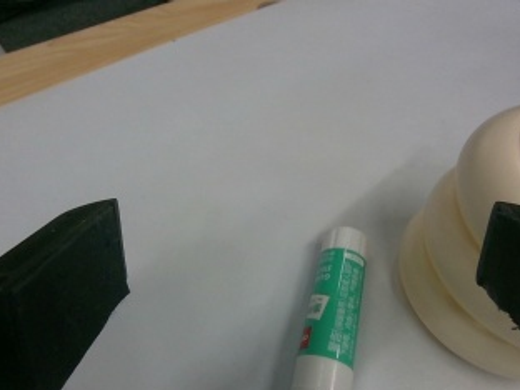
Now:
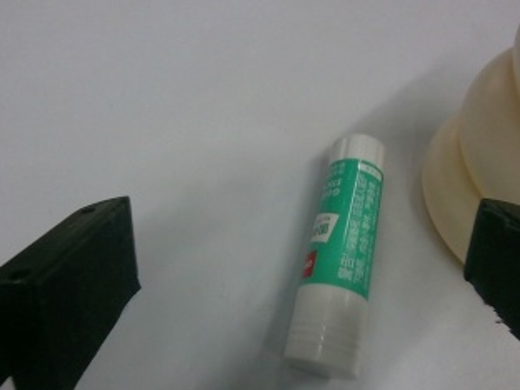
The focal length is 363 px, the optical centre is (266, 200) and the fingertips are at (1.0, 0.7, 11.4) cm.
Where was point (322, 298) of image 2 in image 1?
[315, 367]
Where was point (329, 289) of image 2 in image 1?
[321, 359]
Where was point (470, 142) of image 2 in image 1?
[432, 240]
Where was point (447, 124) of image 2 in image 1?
[417, 218]
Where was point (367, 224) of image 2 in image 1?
[352, 304]
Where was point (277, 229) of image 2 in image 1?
[279, 304]
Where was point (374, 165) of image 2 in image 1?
[357, 253]
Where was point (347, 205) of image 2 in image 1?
[335, 289]
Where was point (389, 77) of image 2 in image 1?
[371, 170]
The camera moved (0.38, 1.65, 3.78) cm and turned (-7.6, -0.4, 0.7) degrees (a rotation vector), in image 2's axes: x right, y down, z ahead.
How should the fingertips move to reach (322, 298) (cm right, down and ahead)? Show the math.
Same point in image 1: (315, 367)
Lens distortion: small, but the point shifts too little to triangulate reliably
Depth ≈ 12.2 cm
Right of the camera = (x − centre x) × depth / focal length = (322 − 266) × 12.2 / 363 = 1.9 cm
Down from the camera = (y − centre y) × depth / focal length = (298 − 200) × 12.2 / 363 = 3.3 cm
Offset = (right, down, depth) − fingertips = (1.9, 3.3, 12.2) − (1.0, 0.7, 11.4) = (0.9, 2.6, 0.8) cm
Would the fingertips close on that exact spot? no
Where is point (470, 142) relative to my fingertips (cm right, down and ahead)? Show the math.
Same point in image 1: (432, 240)
Lens distortion: small
Without the rotation = (432, 240) rotated by (7.6, 0.4, -0.7) degrees = (434, 190)
Parallax in y = 190 − 142 = 48 px
Pixels from centre = 190 − 200 = -10 px
Depth = (focal length × move down − pixels from centre × move ahead) / parallax = (363 × 1.65 − (-10) × 3.78) / 48 = (598.95 − (-37.8)) / 48 = 636.75 / 48 = 13.3 cm
Right of the camera = (x − centre x) × depth / focal length = (470 − 266) × 13.3 / 363 = 7.5 cm
Down from the camera = (y − centre y) × depth / focal length = (142 − 200) × 13.3 / 363 = -2.1 cm
Offset = (right, down, depth) − fingertips = (7.5, -2.1, 13.3) − (1.0, 0.7, 11.4) = (6.5, -2.8, 1.9) cm
Would the fingertips close on that exact spot? no
